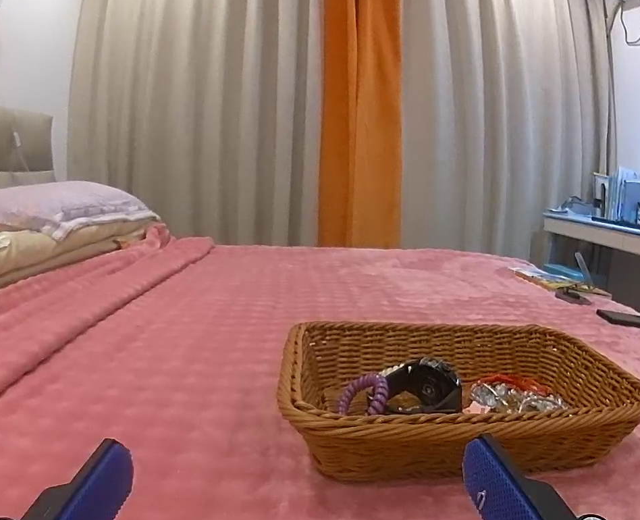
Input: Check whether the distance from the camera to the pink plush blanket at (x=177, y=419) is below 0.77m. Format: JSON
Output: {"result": true}
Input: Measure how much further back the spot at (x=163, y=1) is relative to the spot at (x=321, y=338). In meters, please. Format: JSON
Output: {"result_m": 1.48}
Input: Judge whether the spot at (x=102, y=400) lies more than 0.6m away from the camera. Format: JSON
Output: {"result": false}
